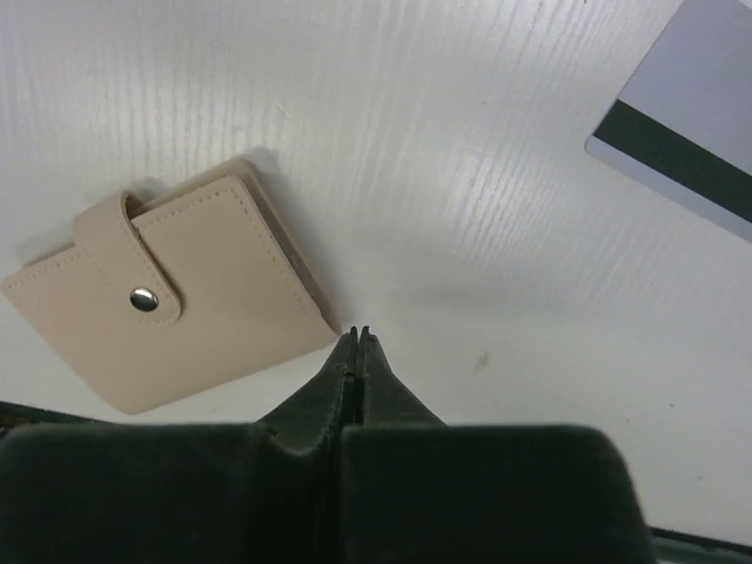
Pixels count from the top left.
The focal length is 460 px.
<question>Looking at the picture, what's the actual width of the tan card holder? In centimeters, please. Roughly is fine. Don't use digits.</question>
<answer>eleven centimetres</answer>
